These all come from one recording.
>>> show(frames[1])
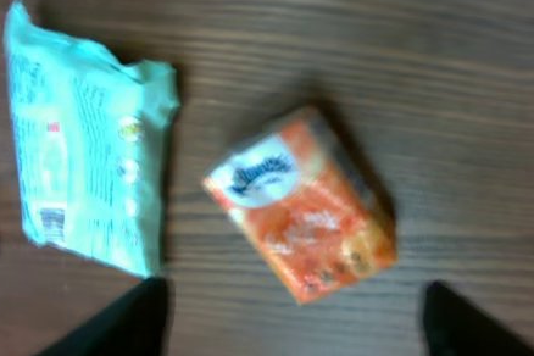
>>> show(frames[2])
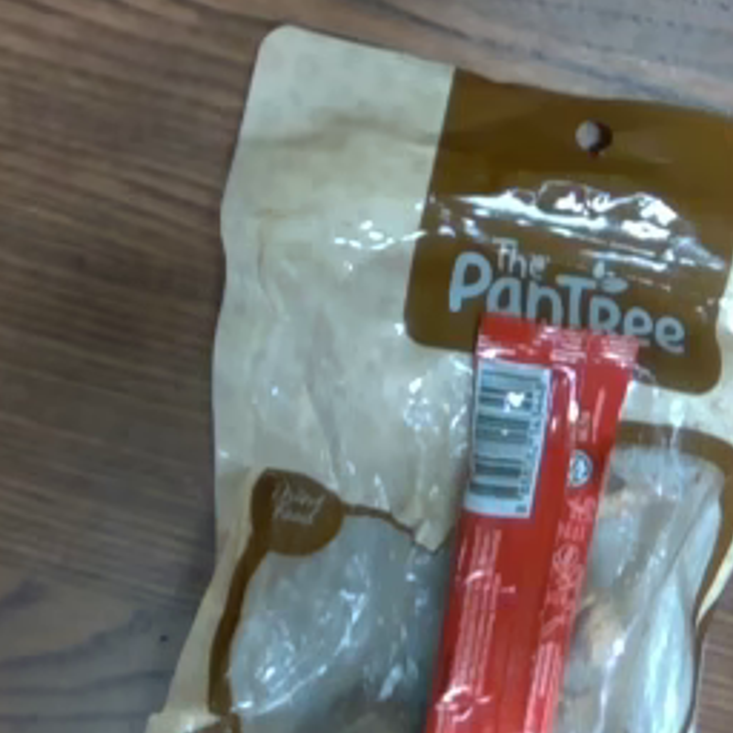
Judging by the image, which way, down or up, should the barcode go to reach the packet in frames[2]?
Up
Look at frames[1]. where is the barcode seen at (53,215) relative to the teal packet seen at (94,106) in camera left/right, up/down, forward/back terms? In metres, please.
Left 0.040 m, down 0.049 m, forward 0.037 m
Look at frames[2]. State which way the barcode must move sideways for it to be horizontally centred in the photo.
Left
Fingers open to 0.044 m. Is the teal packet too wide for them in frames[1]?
Yes
